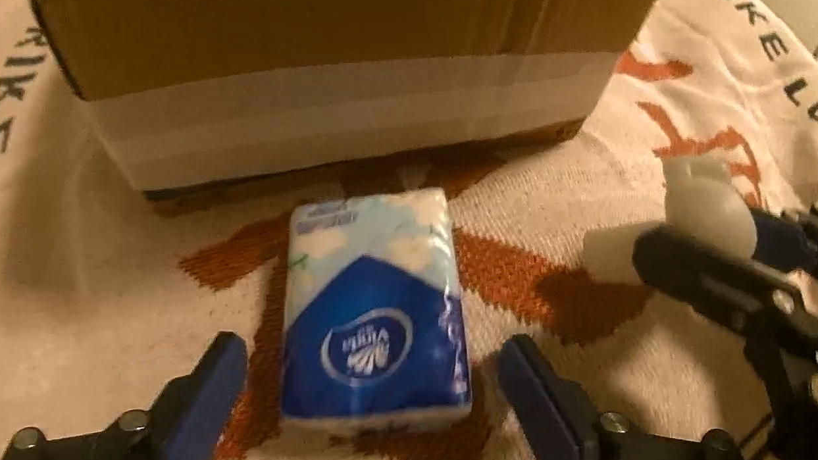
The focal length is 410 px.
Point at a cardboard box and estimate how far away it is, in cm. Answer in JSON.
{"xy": [340, 32], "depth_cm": 9.9}
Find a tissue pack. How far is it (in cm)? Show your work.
Location: (373, 312)
Endpoints: (284, 318), (460, 305)
Size in the image = √((460 − 284)² + (318 − 305)²) = 176 px
True size ≈ 5.0 cm
Depth = focal length × true size ÷ size in the image = 410 × 5.0 ÷ 176 = 11.6 cm
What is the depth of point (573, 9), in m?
0.107
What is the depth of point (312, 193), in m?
0.164
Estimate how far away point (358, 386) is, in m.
0.097
